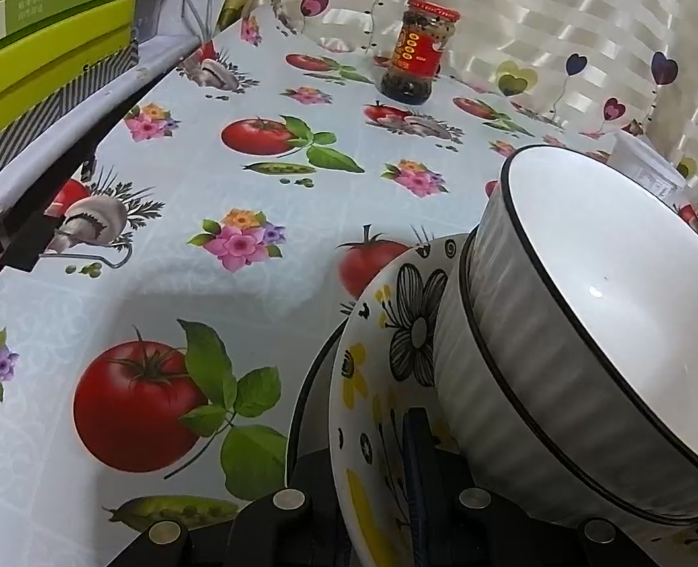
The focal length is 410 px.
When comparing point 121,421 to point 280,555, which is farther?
point 121,421

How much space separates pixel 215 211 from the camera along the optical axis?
262mm

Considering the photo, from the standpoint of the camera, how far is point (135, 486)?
0.459 feet

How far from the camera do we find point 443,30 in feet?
1.332

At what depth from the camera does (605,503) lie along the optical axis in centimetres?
6.2

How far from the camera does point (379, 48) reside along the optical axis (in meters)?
0.585

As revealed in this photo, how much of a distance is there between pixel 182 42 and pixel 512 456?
690 mm

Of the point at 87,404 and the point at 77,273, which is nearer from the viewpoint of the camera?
the point at 87,404

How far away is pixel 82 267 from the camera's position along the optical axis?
20.7 cm

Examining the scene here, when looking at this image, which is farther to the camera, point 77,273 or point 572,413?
point 77,273

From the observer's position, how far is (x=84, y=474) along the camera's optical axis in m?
0.135

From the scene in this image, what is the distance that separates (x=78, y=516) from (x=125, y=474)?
31 mm

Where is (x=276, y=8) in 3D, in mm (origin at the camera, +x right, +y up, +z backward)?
(-120, 430, -524)

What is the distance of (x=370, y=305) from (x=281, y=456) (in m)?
0.093

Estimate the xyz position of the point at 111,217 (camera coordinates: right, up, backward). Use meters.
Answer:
(-0.160, 0.047, -0.239)

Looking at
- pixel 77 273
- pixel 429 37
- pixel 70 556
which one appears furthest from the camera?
pixel 429 37

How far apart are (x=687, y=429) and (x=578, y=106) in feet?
2.234

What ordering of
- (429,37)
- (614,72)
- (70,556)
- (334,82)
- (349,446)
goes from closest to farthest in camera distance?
1. (349,446)
2. (70,556)
3. (429,37)
4. (334,82)
5. (614,72)

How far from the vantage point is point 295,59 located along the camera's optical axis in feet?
1.691

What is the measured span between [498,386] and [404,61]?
0.469m

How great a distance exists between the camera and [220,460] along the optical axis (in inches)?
6.22

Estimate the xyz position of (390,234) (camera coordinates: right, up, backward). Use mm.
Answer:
(29, 35, -283)
